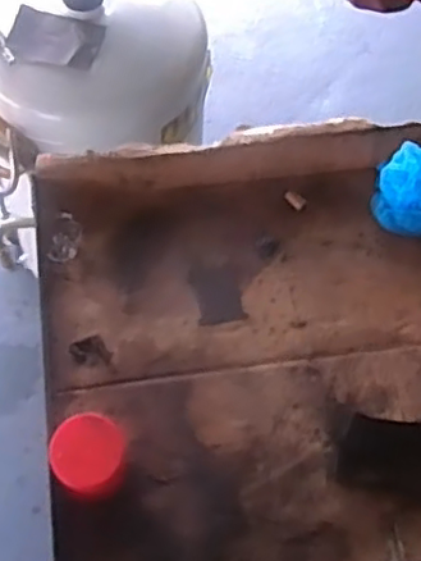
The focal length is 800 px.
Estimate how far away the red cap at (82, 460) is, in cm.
70.5
